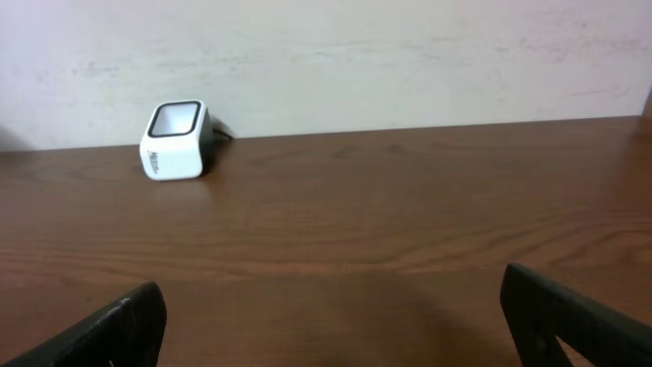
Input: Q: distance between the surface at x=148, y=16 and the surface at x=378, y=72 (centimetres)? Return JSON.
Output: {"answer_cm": 37.4}
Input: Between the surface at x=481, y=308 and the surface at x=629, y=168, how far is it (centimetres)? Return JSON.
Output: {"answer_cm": 36.1}
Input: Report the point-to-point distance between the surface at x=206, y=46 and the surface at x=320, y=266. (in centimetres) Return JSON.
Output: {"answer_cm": 41.1}
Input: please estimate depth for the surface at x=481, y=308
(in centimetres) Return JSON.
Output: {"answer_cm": 27.6}
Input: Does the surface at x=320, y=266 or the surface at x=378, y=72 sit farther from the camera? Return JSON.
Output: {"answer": "surface at x=378, y=72"}
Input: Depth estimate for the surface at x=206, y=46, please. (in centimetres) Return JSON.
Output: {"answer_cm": 53.2}
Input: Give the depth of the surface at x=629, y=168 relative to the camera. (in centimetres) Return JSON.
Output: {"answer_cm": 45.2}
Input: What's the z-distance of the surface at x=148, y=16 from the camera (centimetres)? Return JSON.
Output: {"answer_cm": 51.3}
